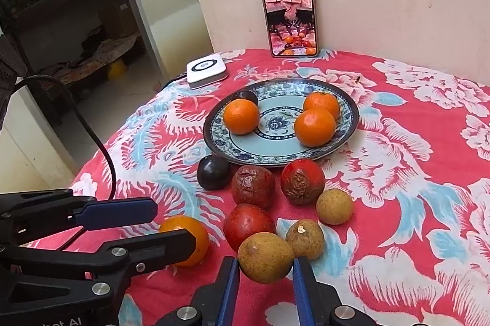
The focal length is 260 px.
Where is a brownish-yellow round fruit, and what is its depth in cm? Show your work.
Location: (265, 257)
Endpoints: (242, 243), (287, 272)
Span in pixels = √((287 − 242)² + (272 − 243)²) = 54 px
True span ≈ 2.5 cm
Distance = focal length × true span ÷ span in pixels = 260 × 2.5 ÷ 54 = 12.0 cm
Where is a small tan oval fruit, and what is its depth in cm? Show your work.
Location: (305, 238)
Endpoints: (296, 222), (317, 257)
Span in pixels = √((317 − 296)² + (257 − 222)²) = 41 px
True span ≈ 2.4 cm
Distance = focal length × true span ÷ span in pixels = 260 × 2.4 ÷ 41 = 15.2 cm
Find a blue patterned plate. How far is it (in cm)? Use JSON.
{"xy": [272, 145], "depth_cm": 22.7}
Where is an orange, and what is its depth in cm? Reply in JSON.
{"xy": [242, 112], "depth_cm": 22.4}
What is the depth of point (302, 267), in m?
0.108
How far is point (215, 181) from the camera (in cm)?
19.7
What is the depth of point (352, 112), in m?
0.226
